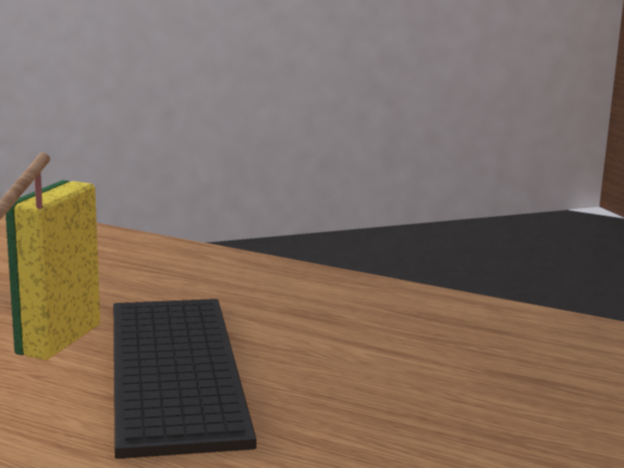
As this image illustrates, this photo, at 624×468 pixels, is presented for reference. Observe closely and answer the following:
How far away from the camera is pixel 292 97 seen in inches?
169.67

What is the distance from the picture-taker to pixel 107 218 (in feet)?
13.678

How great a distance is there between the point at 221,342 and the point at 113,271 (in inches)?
12.57

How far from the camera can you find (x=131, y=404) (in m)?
0.999

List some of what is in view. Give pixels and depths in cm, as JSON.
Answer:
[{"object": "sponge", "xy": [53, 268], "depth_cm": 61.3}]

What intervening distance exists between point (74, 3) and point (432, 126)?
165.7 centimetres

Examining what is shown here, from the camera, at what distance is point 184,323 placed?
1.199 metres

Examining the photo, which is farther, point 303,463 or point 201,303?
point 201,303

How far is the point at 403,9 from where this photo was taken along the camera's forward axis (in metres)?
4.375

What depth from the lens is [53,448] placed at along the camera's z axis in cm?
94.7

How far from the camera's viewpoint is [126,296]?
4.327ft

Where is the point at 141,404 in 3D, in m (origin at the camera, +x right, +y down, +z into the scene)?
(-0.168, 0.168, 1.006)

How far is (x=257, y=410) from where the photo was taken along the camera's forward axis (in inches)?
40.57

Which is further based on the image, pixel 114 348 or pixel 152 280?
pixel 152 280

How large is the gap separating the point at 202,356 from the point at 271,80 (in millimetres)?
3233

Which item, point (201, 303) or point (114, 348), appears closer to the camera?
point (114, 348)

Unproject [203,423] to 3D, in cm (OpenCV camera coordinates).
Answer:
(-10.3, 18.0, 97.4)

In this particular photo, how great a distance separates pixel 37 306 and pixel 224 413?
409 millimetres
